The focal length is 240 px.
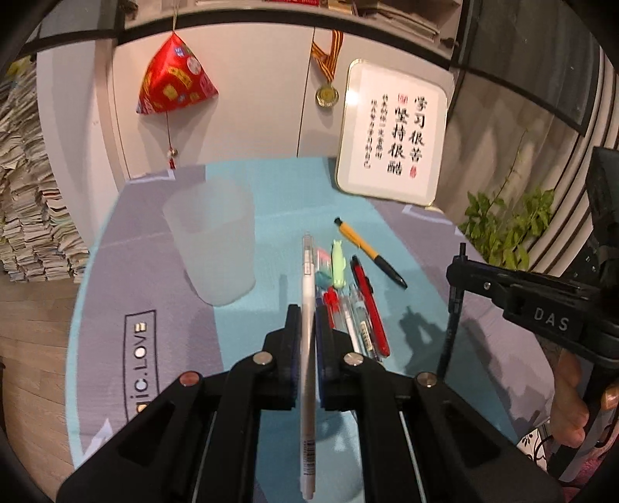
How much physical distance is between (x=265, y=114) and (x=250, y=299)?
1.729ft

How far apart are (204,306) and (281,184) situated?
240mm

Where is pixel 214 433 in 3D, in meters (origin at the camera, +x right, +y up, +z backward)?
(-0.024, -0.044, -0.042)

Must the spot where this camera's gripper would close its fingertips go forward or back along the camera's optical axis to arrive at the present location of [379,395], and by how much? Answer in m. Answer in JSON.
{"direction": "back", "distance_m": 0.069}

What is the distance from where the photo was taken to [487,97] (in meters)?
0.522

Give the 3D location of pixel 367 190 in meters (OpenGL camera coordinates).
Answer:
(0.094, 0.105, -0.381)

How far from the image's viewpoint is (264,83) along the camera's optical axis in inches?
18.95

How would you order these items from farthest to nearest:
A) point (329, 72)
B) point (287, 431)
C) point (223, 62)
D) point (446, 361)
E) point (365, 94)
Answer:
1. point (329, 72)
2. point (223, 62)
3. point (365, 94)
4. point (446, 361)
5. point (287, 431)

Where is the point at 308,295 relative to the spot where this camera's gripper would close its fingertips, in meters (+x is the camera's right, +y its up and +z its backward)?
(-0.001, 0.012, 0.005)

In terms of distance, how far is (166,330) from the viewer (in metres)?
0.185

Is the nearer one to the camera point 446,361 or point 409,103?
point 446,361

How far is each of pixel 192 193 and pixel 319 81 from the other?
54.1 centimetres

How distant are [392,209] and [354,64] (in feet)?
0.855

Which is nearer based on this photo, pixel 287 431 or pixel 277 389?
pixel 277 389

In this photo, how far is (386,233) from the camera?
327 mm

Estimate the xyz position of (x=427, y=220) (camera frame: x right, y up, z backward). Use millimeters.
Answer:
(199, 55, -369)

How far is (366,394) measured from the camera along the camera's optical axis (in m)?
0.063

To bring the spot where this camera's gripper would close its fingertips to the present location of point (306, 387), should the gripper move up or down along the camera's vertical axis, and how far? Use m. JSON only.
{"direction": "down", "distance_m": 0.032}

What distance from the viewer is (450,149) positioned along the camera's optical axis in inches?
30.47

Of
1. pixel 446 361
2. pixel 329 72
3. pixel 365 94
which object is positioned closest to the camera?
pixel 446 361

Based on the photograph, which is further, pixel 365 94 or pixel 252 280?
pixel 365 94

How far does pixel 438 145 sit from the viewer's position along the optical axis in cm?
35.5

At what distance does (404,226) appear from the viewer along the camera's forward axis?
0.346 m

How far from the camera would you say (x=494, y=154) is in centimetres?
58.9

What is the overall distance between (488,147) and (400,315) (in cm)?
76.7

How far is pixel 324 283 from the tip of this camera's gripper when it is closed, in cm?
11.5

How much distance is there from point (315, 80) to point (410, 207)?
42.9cm
